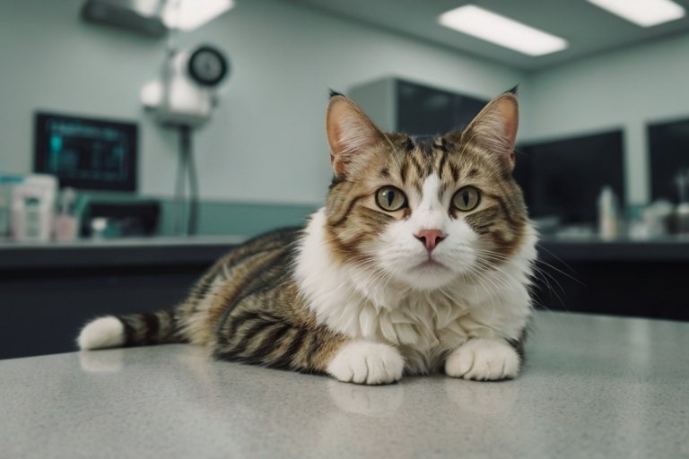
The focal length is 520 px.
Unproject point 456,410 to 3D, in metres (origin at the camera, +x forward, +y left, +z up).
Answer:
(0.56, -0.12, -0.19)

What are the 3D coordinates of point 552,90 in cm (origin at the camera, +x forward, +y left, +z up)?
(530, -212, 142)

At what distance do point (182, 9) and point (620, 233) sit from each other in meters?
3.35

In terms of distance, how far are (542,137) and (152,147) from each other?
3969 mm

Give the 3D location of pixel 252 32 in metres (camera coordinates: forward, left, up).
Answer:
(3.52, 0.62, 1.33)

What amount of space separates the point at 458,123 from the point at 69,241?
3.11 meters

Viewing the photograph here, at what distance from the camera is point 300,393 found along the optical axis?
2.08 feet

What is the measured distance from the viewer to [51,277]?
1.81 meters

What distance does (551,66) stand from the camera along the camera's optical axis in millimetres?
5199

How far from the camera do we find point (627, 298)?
2371 millimetres

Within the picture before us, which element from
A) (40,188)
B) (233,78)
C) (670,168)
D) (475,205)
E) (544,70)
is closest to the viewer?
(475,205)

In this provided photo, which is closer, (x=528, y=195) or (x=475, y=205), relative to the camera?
(x=475, y=205)

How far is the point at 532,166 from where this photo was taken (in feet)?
15.7

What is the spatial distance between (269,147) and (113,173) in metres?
1.08

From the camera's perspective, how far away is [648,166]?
4.43 m

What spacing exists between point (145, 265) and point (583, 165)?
3832 mm

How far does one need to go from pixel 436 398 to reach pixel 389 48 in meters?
4.09

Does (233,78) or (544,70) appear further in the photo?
(544,70)

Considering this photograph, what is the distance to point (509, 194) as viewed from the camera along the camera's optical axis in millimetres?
816

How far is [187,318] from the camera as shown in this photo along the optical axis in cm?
110

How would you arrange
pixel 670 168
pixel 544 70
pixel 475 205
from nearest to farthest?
1. pixel 475 205
2. pixel 670 168
3. pixel 544 70

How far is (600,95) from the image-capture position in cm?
491

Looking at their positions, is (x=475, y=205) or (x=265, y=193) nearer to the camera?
(x=475, y=205)
